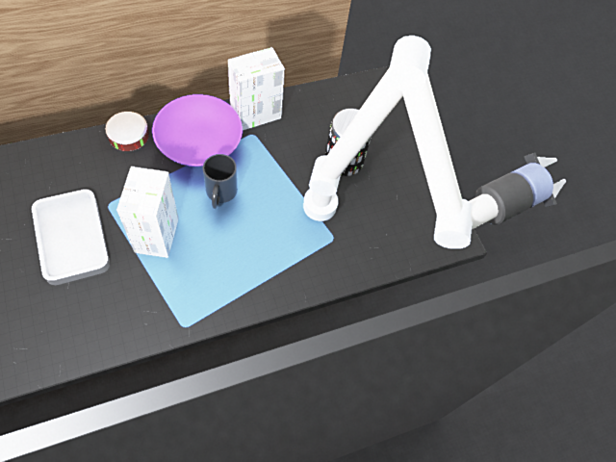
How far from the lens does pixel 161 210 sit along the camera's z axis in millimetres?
1054

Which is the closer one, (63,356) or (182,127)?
(63,356)

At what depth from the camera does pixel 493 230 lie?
2.112 meters

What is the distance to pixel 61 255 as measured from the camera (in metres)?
1.154

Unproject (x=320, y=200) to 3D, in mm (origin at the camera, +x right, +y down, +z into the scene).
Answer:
(26, -61, 1188)

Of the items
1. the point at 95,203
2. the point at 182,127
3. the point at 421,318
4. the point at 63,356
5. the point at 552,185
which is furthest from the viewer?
the point at 182,127

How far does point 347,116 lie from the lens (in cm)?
120.5

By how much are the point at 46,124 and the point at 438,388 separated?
1252 millimetres

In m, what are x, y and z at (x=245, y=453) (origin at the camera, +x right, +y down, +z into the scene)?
(-0.100, 0.359, 0.958)

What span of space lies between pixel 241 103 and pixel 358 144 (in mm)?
353

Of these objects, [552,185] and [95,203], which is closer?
[552,185]

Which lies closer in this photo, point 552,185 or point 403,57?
point 403,57

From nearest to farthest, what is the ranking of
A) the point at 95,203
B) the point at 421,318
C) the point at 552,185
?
the point at 421,318, the point at 552,185, the point at 95,203

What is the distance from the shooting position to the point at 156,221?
1041 mm

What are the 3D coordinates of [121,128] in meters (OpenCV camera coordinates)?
(-0.393, -0.217, 1.264)

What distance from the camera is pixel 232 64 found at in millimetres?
1204

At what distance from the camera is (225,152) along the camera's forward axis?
1.275 m

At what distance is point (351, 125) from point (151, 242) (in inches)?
17.12

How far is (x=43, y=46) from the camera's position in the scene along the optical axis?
1422 mm

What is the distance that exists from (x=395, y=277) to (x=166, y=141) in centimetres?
56.4

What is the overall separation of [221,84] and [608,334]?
1499mm

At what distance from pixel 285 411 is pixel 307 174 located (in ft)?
2.129

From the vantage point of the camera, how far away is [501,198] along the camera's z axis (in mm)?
881
